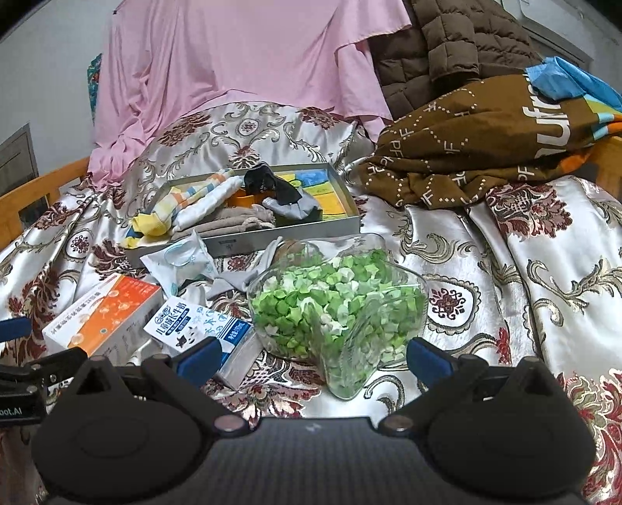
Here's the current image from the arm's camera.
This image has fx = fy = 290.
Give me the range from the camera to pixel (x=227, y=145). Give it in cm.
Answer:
59.0
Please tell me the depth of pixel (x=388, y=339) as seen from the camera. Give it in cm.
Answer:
20.4
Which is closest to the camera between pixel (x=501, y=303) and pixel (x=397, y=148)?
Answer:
pixel (x=501, y=303)
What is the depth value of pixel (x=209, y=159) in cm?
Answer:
57.5
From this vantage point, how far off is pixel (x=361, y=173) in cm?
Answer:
51.3
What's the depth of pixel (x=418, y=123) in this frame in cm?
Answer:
41.5
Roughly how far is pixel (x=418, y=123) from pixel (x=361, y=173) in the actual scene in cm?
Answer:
14.5
